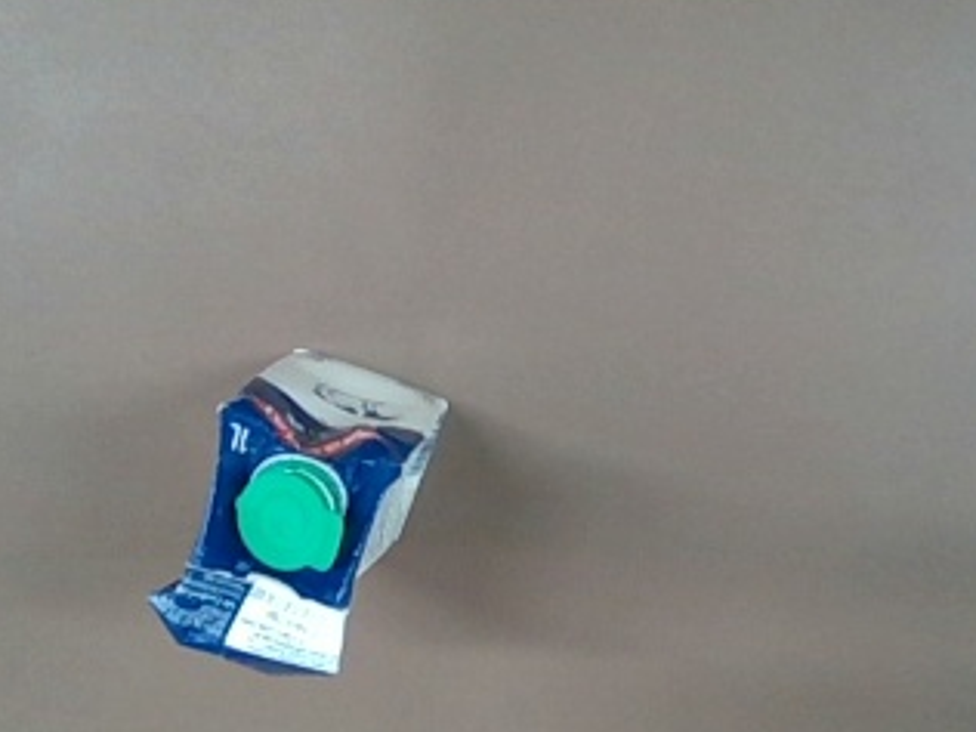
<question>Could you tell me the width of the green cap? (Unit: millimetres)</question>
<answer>33</answer>
